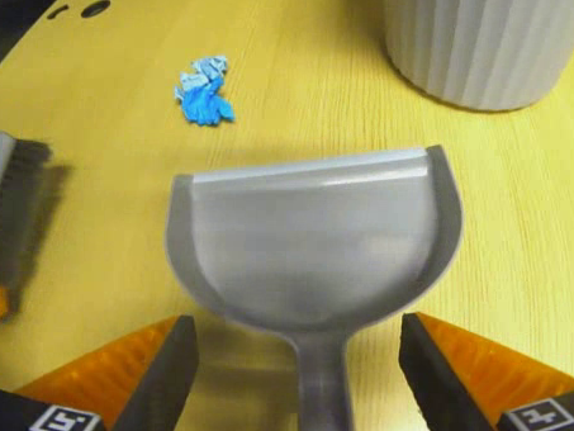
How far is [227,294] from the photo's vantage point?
26.8cm

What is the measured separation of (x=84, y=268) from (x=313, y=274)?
0.596 ft

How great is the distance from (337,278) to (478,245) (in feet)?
0.328

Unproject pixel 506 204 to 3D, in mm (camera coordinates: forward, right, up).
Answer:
(269, 161, 3)

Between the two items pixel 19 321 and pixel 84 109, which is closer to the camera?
pixel 19 321

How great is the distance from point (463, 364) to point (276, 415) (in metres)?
0.156

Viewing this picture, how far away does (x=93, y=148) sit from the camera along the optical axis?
0.364 meters

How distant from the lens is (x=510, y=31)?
0.723 feet

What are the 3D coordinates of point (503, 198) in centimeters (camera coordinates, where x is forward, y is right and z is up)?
(27.2, 16.1, 0.9)

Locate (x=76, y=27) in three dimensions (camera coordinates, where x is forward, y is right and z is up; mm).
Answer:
(517, -341, 324)

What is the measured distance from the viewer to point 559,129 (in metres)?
0.289

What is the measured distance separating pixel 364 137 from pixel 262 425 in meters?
0.259

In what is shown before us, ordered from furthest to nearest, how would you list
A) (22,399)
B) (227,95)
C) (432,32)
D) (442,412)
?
(227,95)
(432,32)
(442,412)
(22,399)

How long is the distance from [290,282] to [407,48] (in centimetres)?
22.7

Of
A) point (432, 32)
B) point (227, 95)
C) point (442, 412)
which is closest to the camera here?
point (442, 412)

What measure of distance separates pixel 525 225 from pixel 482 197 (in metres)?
0.041

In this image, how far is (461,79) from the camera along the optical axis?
279 millimetres

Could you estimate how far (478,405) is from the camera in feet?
0.296

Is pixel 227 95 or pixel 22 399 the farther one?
pixel 227 95

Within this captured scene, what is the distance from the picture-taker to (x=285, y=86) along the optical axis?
37.0 cm

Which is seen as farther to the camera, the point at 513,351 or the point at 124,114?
the point at 124,114

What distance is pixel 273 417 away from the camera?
0.226m

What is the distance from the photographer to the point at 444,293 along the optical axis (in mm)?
247
